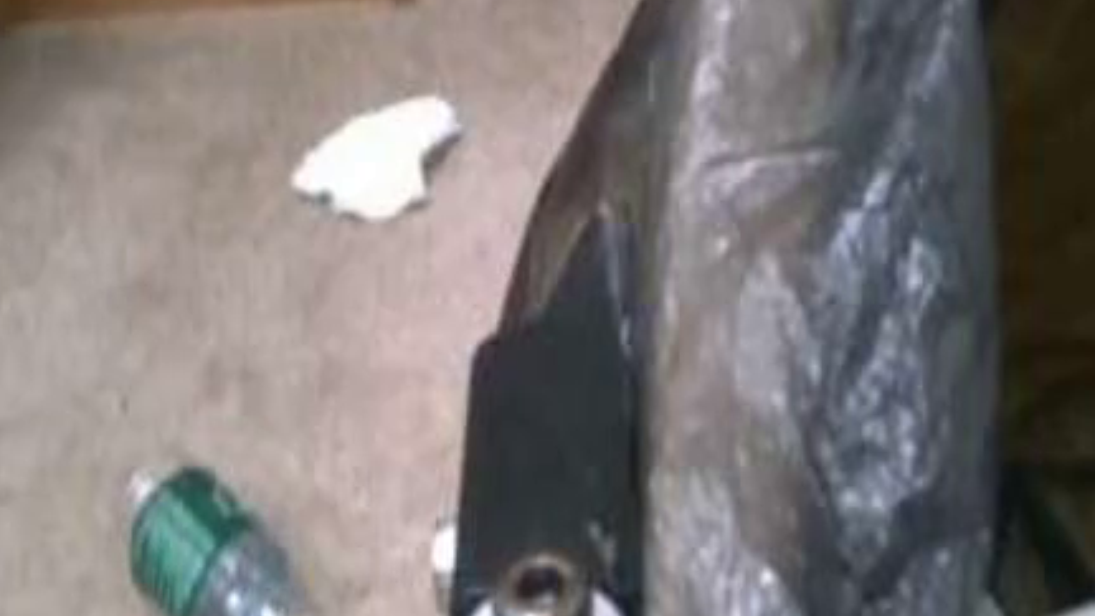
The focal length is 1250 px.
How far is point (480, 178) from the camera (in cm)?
90.0
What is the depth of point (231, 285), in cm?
84.0
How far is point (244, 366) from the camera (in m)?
0.78
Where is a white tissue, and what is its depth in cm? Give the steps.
Pixel: (368, 163)
Endpoints: (316, 200), (457, 121)
Apparent span = sqrt((457 - 316)^2 + (200 - 121)^2) = 162 px
Actual span ≈ 11.4 cm
Depth = focal length * actual span / apparent span = 1250 * 11.4 / 162 = 88.0 cm
